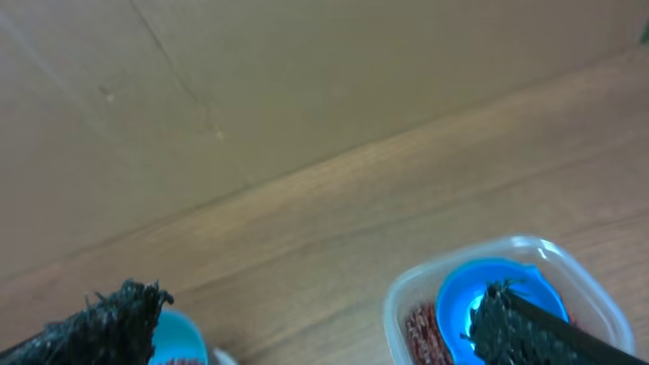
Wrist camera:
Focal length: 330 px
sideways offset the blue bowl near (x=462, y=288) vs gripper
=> It's 118 mm to the right.
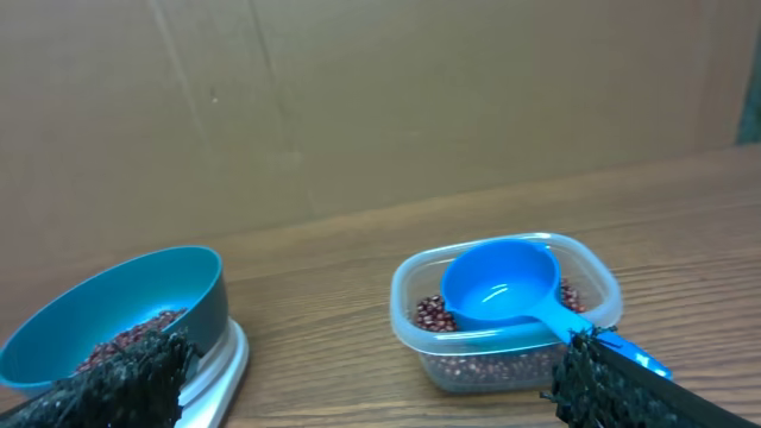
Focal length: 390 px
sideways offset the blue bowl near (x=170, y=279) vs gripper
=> It's 218 mm to the left.
